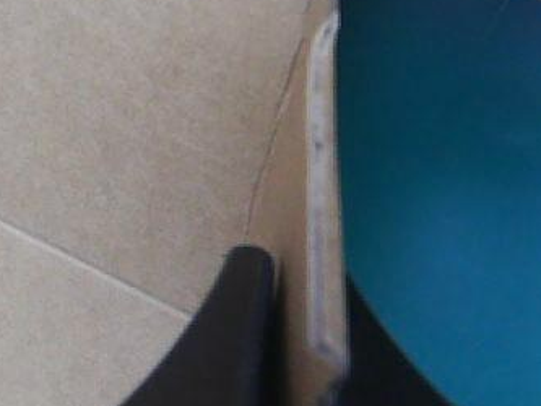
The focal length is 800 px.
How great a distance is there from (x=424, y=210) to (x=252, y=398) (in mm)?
97

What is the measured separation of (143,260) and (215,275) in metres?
0.018

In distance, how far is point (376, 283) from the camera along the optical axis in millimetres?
181

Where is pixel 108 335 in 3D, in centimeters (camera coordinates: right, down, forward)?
(-4.0, 3.2, 20.6)

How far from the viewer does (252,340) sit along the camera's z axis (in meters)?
0.093

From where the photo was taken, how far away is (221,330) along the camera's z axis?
95mm

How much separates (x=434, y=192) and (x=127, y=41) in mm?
75

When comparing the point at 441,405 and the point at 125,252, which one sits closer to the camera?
the point at 441,405

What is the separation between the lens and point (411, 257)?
17.7cm

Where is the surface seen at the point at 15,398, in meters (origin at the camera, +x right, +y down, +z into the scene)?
(-0.067, 0.050, 0.221)

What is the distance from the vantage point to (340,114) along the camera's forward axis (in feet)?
0.555

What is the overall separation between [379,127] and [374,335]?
0.264ft

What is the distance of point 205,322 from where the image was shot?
0.318 ft

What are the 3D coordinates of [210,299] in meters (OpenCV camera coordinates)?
(-0.007, 0.012, 0.102)

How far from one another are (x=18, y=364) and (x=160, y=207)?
6.2cm

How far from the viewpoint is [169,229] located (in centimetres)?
19.1

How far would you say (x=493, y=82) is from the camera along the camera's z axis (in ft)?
0.519

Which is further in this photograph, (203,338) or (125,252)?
(125,252)

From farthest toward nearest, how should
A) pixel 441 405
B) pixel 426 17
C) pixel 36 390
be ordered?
pixel 36 390, pixel 426 17, pixel 441 405

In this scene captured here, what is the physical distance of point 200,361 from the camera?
0.089 meters

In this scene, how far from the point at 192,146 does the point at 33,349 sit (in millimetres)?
73

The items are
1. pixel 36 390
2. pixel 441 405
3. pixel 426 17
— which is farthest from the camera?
pixel 36 390

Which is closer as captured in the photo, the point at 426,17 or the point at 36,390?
the point at 426,17
